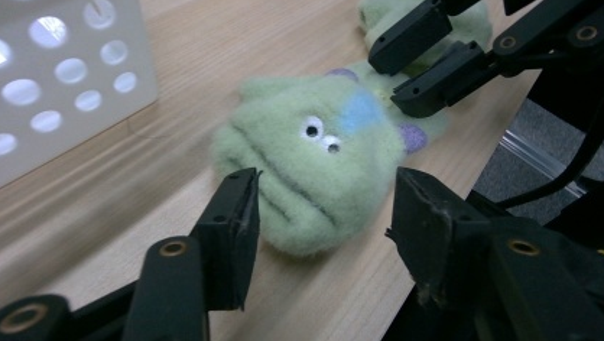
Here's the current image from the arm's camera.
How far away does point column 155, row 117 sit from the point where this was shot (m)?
It's 0.140 meters away.
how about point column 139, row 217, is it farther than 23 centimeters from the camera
No
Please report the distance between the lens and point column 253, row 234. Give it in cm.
Looks like 8.7 centimeters.
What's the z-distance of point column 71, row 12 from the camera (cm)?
I'd estimate 8.7 centimeters.
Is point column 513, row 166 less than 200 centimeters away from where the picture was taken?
Yes
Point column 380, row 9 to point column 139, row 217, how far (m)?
Looks like 0.171 meters.
